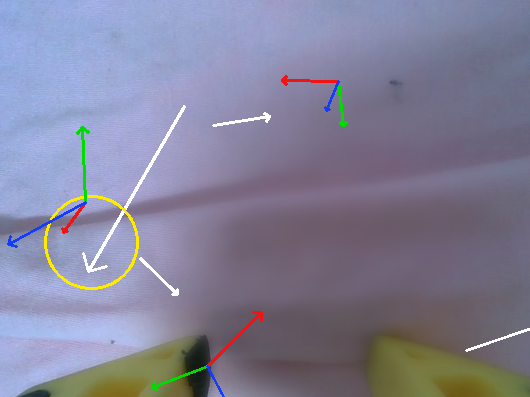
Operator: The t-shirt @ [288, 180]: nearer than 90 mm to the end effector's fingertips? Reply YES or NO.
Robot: YES
